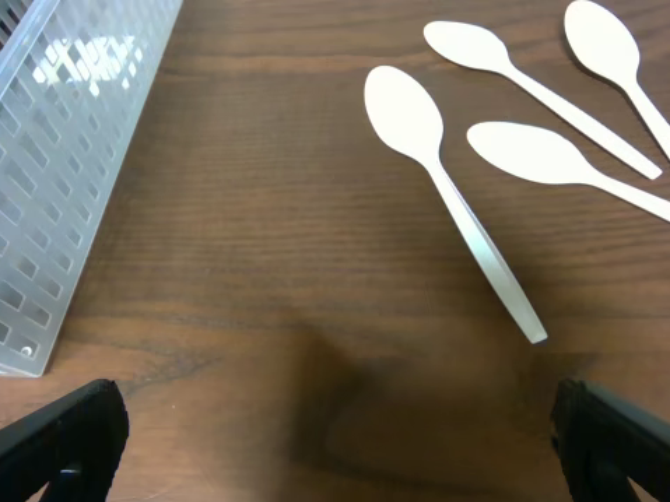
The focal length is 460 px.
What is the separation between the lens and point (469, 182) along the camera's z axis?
0.233 metres

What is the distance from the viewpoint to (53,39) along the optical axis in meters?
0.193

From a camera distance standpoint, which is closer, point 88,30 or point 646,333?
point 646,333

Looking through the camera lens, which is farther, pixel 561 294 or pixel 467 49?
pixel 467 49

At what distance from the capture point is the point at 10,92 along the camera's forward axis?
0.170 meters

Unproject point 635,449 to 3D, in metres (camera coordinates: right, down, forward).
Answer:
(0.047, 0.031, 0.070)

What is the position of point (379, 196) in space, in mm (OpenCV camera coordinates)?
(23, -28, 232)

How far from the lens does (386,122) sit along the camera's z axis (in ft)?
0.847

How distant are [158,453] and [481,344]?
138mm

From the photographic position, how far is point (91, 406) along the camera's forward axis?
83 mm

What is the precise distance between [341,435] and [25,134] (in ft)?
0.569

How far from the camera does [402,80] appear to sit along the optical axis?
10.83 inches

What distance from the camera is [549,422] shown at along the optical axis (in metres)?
0.174

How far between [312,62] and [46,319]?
21.0 centimetres

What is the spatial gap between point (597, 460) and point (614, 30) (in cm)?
30.1

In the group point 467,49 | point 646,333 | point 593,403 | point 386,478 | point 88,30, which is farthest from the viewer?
point 467,49

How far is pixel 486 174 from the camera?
0.771 ft

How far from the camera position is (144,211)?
237 millimetres

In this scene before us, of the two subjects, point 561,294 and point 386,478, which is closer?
point 386,478

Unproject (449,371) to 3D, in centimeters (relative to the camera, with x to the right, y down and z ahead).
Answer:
(4.7, 4.9, 18.6)

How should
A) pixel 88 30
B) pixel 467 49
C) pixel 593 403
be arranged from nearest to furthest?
pixel 593 403
pixel 88 30
pixel 467 49

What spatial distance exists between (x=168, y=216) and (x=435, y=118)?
156 millimetres

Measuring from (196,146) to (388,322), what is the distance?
150 millimetres
